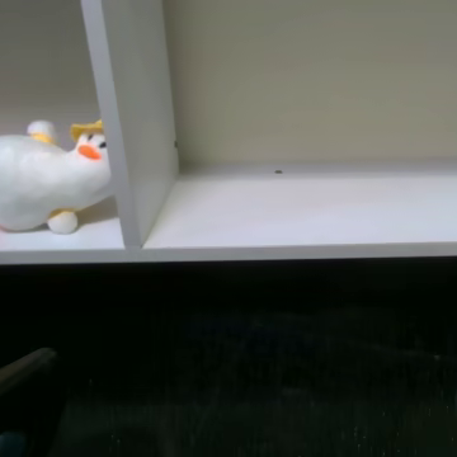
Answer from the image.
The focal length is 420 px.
fingertip-to-duck plush at column 39, row 182 lateral offset	left 171 mm
forward gap from the gripper tips along the approach axis to the duck plush at column 39, row 182	216 mm
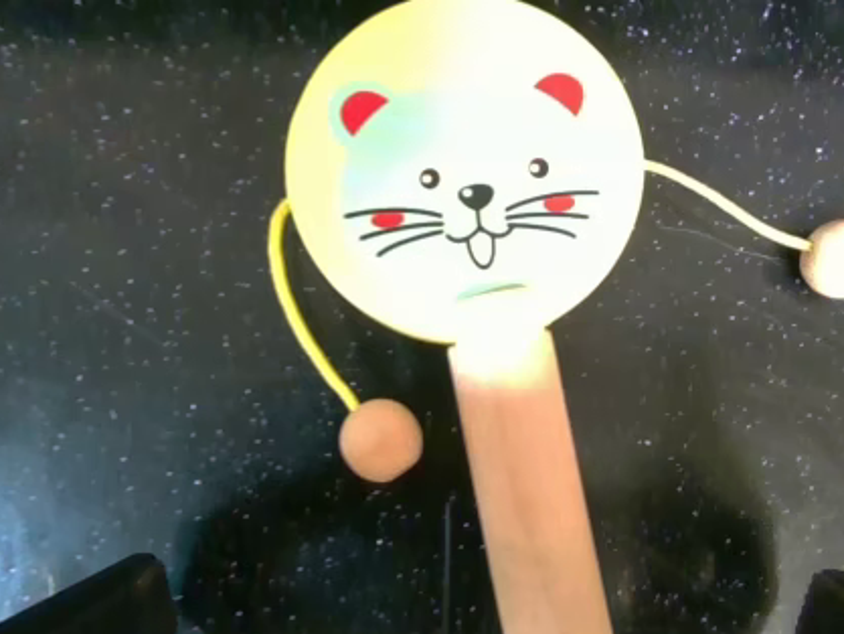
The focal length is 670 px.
fingertip-to-wooden handle at column 551, row 598 lateral offset	right 8 mm
